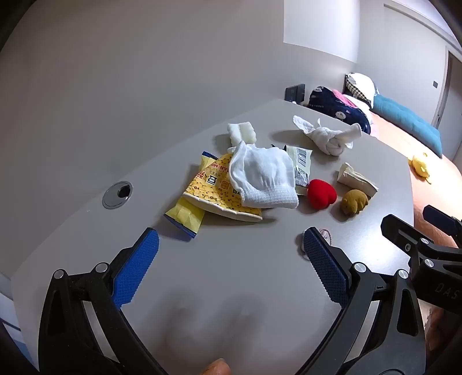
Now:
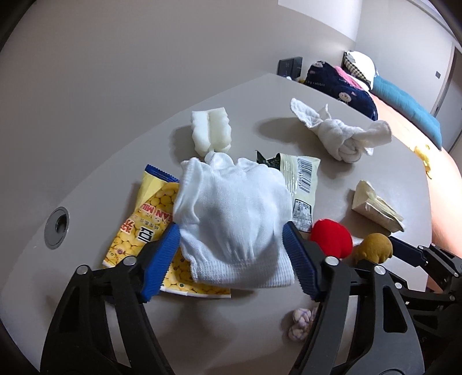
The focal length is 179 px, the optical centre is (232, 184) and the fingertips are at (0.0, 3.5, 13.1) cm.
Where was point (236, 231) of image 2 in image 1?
[265, 171]
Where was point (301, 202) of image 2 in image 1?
[300, 169]
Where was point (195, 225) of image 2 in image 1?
[242, 171]
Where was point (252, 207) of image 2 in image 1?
[272, 162]
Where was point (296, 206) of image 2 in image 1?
[297, 171]
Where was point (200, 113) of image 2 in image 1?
[234, 125]
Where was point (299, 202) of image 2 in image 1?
[298, 169]
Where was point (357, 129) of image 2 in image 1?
[338, 132]
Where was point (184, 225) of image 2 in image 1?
[236, 171]
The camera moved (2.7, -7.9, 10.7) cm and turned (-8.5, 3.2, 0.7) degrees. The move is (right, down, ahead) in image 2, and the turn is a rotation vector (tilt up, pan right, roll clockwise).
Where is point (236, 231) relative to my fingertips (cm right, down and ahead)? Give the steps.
In image 1: (265, 171)
Lens distortion: small
Corrected for the turn = (265, 171) rotated by (8.5, -3.2, -0.7) degrees = (255, 144)
Shift in y = 144 − 231 = -87 px
Pixels from centre = 144 − 184 = -40 px
Depth = (focal length × move down − pixels from centre × move ahead) ÷ shift = (179 × (-7.9) − (-40) × 10.7) ÷ (-87) = (-1414.1 − (-428)) ÷ (-87) = -986.1 ÷ (-87) = 11.3 cm
Right of the camera = (x − centre x) × depth ÷ focal length = (236 − 232) × 11.3 ÷ 179 = 0.3 cm
Down from the camera = (y − centre y) × depth ÷ focal length = (231 − 184) × 11.3 ÷ 179 = 3.0 cm
Offset = (right, down, depth) − fingertips = (0.3, 3.0, 11.3) − (0.0, 3.5, 13.1) = (0.3, -0.5, -1.8) cm
Would closing now pinch that exact spot? yes
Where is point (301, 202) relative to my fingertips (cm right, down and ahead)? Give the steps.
In image 1: (300, 169)
Lens distortion: small
Corrected for the turn = (300, 169) rotated by (8.5, -3.2, -0.7) degrees = (290, 141)
Shift in y = 141 − 202 = -61 px
Pixels from centre = 141 − 184 = -43 px
Depth = (focal length × move down − pixels from centre × move ahead) ÷ shift = (179 × (-7.9) − (-43) × 10.7) ÷ (-61) = (-1414.1 − (-460.1)) ÷ (-61) = -954 ÷ (-61) = 15.6 cm
Right of the camera ≈ 6.4 cm
Down from the camera ≈ 1.7 cm
Offset = (right, down, depth) − fingertips = (6.4, 1.7, 15.6) − (0.0, 3.5, 13.1) = (6.4, -1.8, 2.5) cm
Would closing now pinch that exact spot? no
